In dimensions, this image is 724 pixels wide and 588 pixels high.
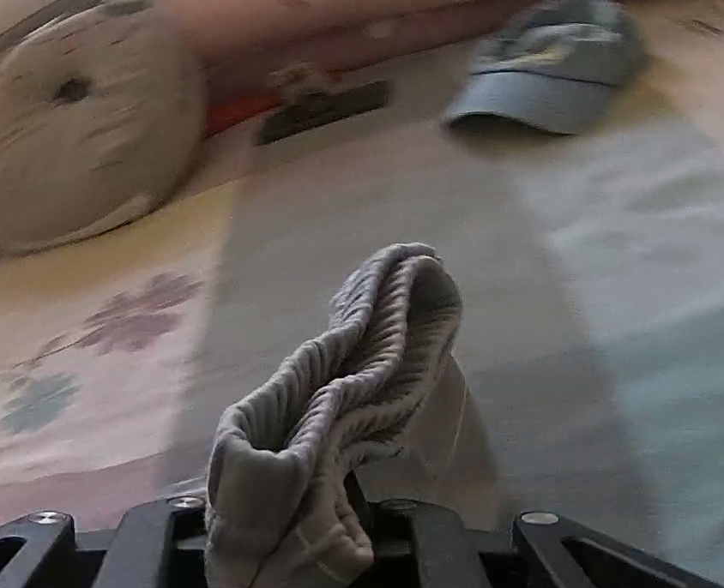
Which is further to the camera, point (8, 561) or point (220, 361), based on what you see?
point (220, 361)

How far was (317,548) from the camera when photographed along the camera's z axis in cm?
9.1

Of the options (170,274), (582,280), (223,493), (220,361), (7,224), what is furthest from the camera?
(7,224)

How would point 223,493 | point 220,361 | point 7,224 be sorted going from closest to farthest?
point 223,493
point 220,361
point 7,224

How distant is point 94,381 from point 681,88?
569 millimetres

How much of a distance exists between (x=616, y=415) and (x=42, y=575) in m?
0.27

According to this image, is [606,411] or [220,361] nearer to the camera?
[606,411]

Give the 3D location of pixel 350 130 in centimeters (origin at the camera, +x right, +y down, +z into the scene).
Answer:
(-1.0, -17.1, 65.6)

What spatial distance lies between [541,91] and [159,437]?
422mm

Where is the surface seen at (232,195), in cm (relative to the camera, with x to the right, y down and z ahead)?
(-12.5, -9.7, 61.6)

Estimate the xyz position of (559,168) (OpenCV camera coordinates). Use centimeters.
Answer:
(15.4, -9.8, 47.6)

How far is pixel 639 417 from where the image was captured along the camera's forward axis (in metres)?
0.27

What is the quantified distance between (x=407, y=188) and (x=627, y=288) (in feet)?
0.73

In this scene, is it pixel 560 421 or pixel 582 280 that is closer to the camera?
pixel 560 421

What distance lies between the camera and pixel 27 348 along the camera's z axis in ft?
1.66

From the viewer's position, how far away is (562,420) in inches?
11.28

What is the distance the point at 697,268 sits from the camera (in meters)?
0.34

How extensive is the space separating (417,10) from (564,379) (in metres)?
0.65

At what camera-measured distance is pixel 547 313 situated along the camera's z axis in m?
0.35

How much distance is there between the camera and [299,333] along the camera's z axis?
1.324 feet

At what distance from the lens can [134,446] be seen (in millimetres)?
362

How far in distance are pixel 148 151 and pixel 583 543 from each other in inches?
25.61

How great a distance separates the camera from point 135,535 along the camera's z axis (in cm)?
8.6
